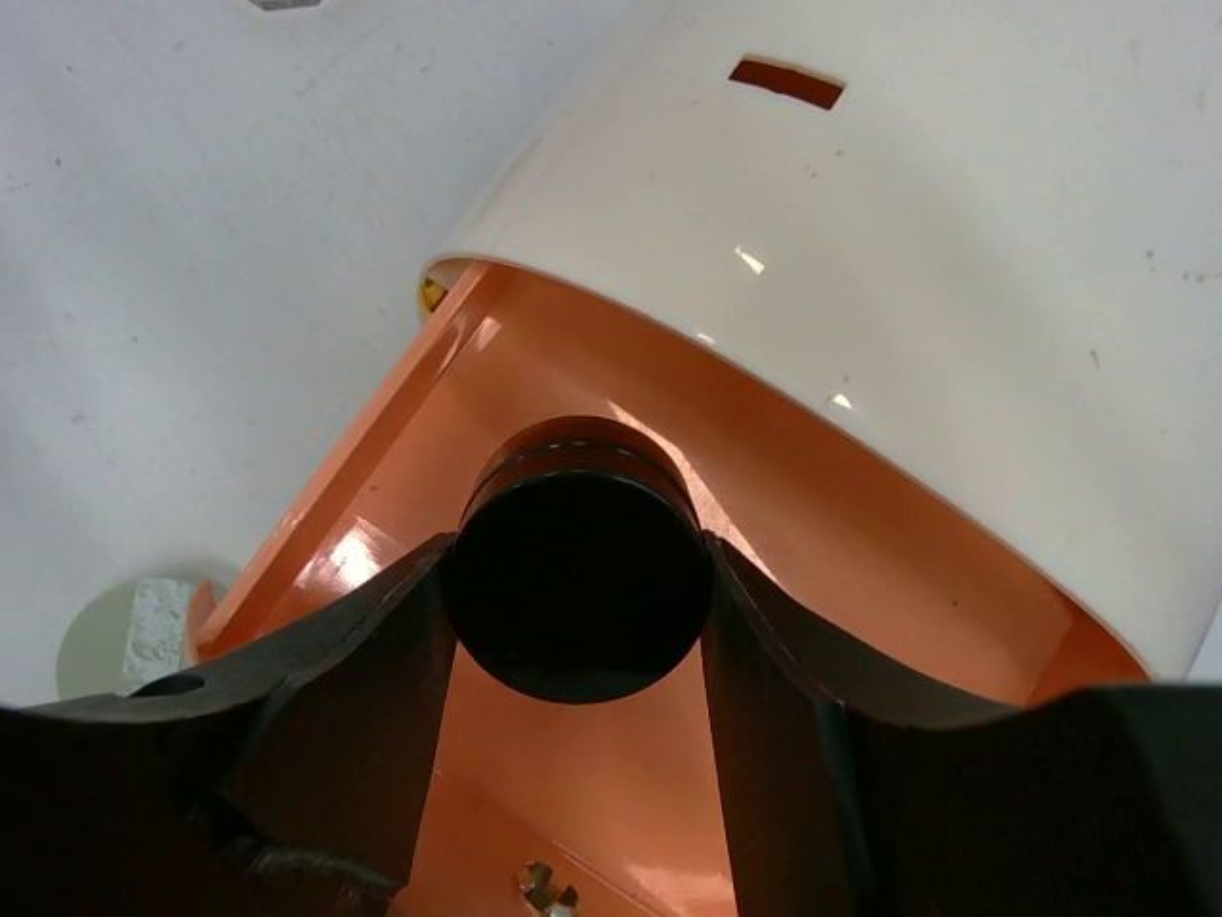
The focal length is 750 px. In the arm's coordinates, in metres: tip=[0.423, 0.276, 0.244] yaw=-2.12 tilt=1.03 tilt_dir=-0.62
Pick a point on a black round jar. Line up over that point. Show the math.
Black round jar: at (573, 564)
Spot straight below the gripper: (579, 553)
Gap right in the picture ~ -0.002 m
Gap up in the picture ~ -0.002 m
Picture right, in the arm's axes = (cos(yaw), sin(yaw)) = (cos(-2.12), sin(-2.12)) = (-0.522, -0.853)
Picture up, in the arm's axes = (-sin(yaw), cos(yaw)) = (0.853, -0.522)
Move = gap right * picture right + gap up * picture up = -0.002 * (-0.522, -0.853) + (-0.002) * (0.853, -0.522) = (-0.001, 0.003) m
New position = tip + move = (0.423, 0.276) + (-0.001, 0.003) = (0.422, 0.279) m
Length of the move = sqrt((-0.001)**2 + 0.003**2) = 0.003 m
Lined up already (within 0.02 m)? 0.003 < 0.02, so yes
